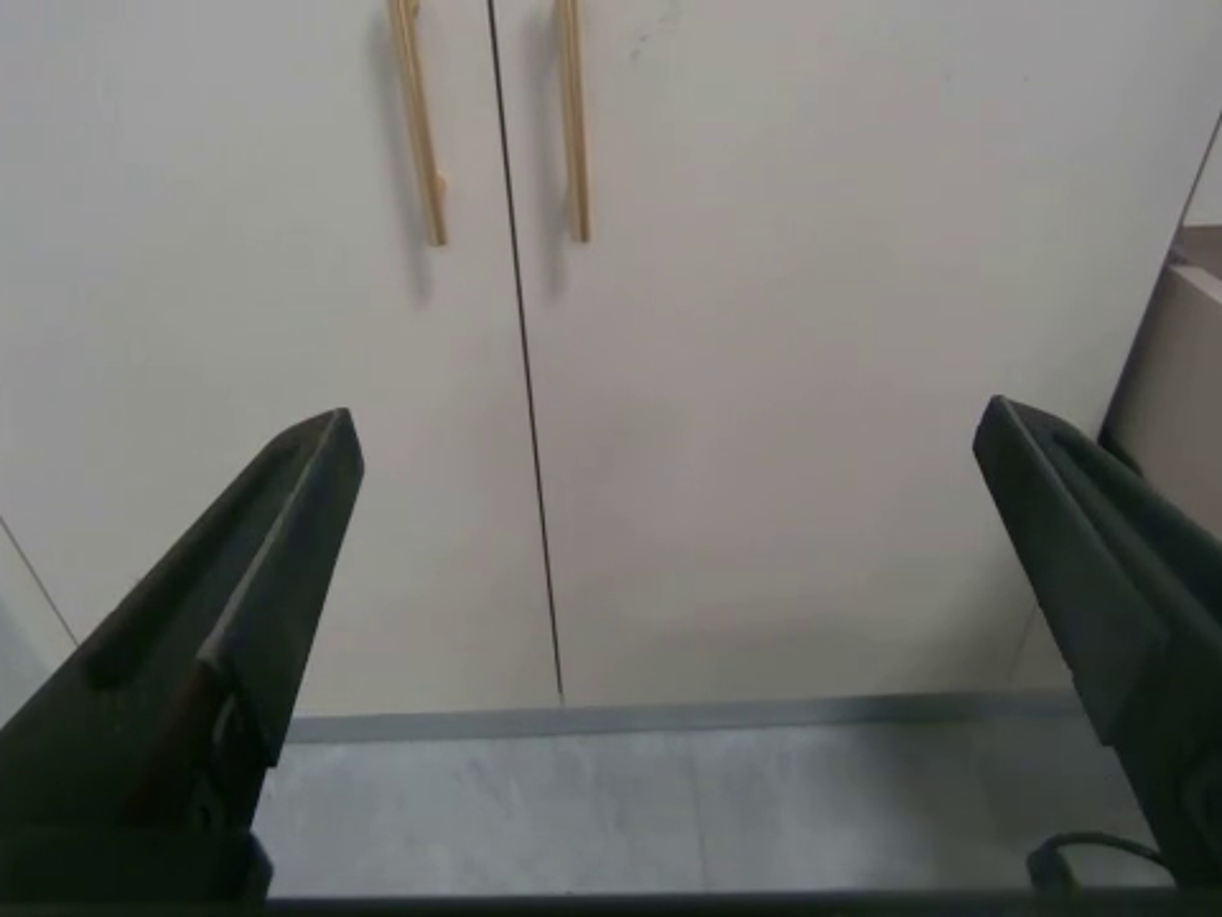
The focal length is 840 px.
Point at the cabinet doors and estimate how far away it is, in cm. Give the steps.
Pixel: (818, 332)
Opposite edges: (528, 351), (1126, 351)
Size in the image = 1126 - 528 = 598 px
True size ≈ 40.1 cm
Depth = focal length * true size / size in the image = 840 * 40.1 / 598 = 56.3 cm
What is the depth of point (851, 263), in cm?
51.2
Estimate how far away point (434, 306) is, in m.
0.525
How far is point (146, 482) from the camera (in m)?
0.603
